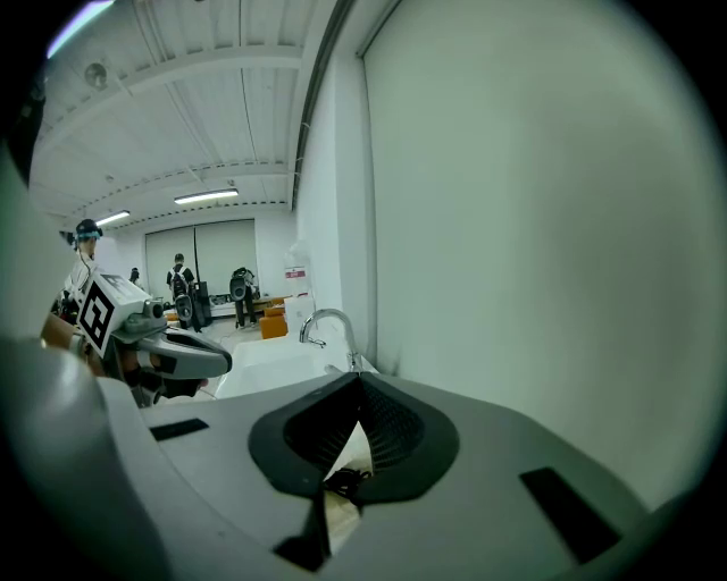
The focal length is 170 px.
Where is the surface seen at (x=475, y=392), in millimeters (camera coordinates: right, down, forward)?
(262, 244, 329)

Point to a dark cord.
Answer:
(344,480)

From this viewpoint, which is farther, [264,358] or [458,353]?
[264,358]

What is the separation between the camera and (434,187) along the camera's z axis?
0.40 metres

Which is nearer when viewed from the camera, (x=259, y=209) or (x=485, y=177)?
(x=485, y=177)

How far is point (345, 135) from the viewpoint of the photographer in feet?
2.06

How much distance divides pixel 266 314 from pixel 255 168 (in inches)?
94.96

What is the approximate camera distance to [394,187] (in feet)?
1.82

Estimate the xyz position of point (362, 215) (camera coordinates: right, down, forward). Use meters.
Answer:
(-0.009, -0.326, 0.713)

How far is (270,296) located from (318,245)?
3967 mm

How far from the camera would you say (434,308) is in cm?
45.1

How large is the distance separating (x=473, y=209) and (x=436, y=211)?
0.357ft

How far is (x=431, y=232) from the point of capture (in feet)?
1.42

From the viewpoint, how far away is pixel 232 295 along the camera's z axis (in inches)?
117.85

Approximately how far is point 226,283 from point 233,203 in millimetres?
2151

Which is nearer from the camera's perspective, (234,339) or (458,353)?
(458,353)

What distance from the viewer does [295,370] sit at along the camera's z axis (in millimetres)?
680

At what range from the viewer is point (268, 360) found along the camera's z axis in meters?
0.66
